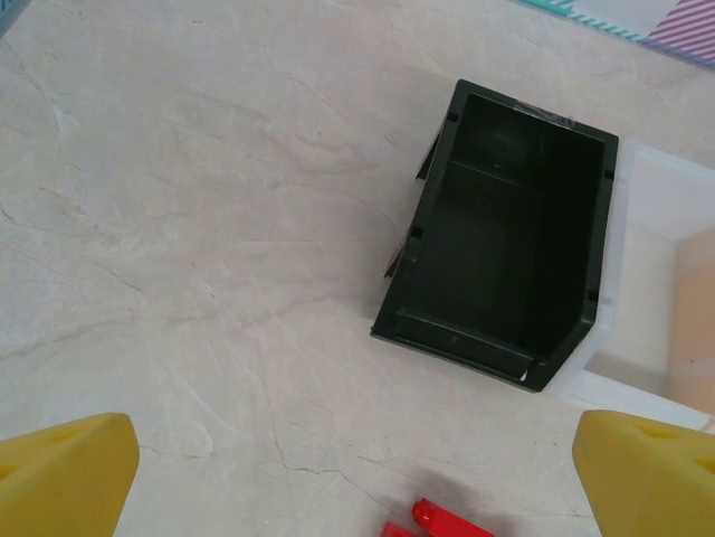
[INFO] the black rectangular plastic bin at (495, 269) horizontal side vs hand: right
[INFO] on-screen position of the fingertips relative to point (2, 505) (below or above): above
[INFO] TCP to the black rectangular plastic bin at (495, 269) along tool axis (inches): 9.5
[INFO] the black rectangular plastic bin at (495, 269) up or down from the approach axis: down
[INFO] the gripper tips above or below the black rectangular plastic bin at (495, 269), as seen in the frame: below
